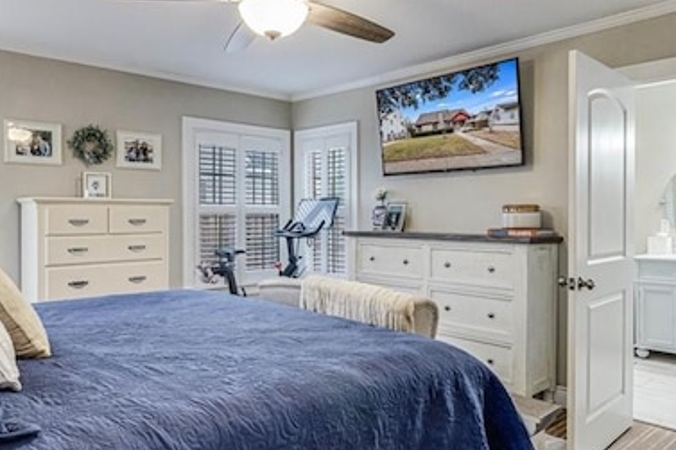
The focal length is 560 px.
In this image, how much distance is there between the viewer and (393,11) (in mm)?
3315

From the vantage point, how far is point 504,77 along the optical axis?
3.90m

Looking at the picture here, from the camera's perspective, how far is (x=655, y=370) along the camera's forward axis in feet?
15.0

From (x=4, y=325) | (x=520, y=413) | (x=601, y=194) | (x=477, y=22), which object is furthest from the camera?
(x=477, y=22)

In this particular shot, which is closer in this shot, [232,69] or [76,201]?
[76,201]

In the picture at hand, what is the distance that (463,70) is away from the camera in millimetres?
4128

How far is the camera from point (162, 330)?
190 centimetres

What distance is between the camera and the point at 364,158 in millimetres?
5005

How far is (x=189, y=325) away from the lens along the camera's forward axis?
1994 mm

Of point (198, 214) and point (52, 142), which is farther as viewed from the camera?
point (198, 214)

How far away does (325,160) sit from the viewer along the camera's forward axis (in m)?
5.35

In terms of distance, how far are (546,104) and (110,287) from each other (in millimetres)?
3259

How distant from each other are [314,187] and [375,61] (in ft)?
4.88

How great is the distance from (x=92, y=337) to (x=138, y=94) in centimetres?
321

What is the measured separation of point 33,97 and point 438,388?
3.74 meters

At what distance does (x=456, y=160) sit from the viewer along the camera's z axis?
426 centimetres

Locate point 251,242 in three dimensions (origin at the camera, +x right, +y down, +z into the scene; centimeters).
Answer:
(-84, 18, 532)

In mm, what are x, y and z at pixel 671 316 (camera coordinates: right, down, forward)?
(2782, 770, 4747)

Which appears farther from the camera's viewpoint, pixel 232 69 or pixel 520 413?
pixel 232 69

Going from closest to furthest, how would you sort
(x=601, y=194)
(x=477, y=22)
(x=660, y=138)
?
1. (x=601, y=194)
2. (x=477, y=22)
3. (x=660, y=138)

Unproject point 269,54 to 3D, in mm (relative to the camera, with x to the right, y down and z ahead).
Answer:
(-515, -1266, 4154)

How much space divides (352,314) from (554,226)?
216 cm

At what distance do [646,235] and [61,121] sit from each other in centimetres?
521
